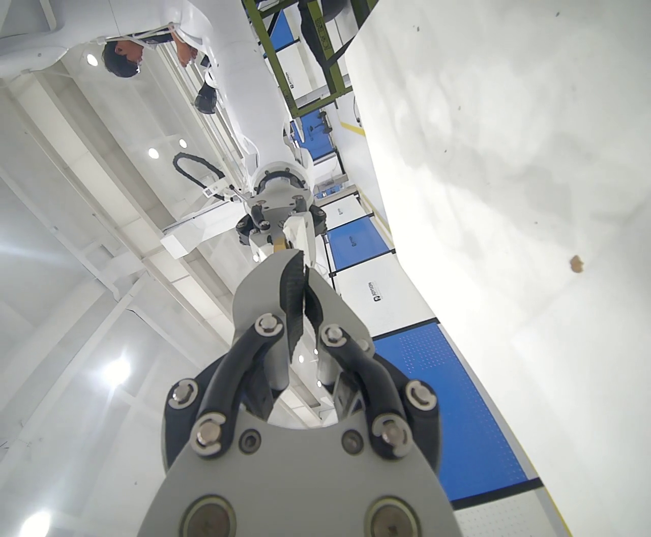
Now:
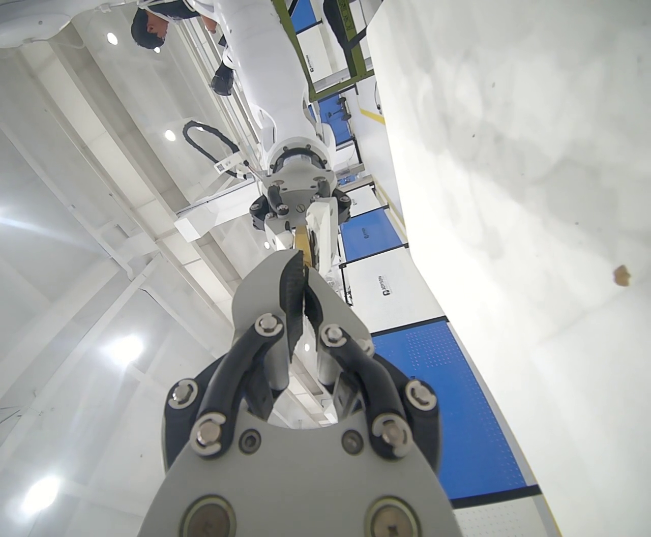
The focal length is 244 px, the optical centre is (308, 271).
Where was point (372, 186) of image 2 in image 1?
[356, 195]
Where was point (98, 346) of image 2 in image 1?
[86, 371]
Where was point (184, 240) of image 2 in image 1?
[172, 257]
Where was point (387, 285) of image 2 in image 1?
[377, 291]
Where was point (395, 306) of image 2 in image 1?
[386, 311]
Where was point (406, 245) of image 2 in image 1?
[393, 251]
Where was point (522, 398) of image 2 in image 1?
[510, 385]
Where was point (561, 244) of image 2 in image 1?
[527, 242]
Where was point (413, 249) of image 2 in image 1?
[400, 255]
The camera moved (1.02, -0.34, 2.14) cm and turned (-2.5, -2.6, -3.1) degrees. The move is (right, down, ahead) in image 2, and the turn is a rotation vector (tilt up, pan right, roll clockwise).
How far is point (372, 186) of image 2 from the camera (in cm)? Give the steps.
Same point in image 1: (356, 195)
Lens distortion: small
Corrected for the turn = (356, 195) rotated by (2.5, 2.6, 3.1) degrees = (373, 185)
Disparity in x = 373 - 372 = 1 px, too small to triangulate
Depth by eye ≈ 544.9 cm
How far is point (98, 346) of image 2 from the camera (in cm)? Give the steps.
Same point in image 1: (86, 371)
Lens distortion: too large to triangulate
Depth by eye ≈ 255.1 cm
